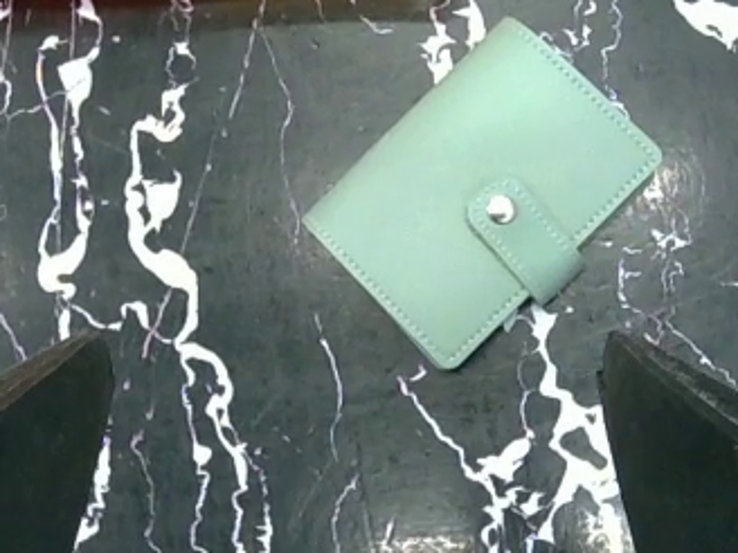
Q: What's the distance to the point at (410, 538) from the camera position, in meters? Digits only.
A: 0.32
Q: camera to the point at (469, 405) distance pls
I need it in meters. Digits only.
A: 0.32
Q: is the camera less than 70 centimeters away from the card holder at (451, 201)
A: Yes.
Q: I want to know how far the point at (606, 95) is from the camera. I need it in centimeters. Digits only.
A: 32
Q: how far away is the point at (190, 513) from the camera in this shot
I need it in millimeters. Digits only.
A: 330
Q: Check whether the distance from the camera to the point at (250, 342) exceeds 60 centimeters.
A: No.
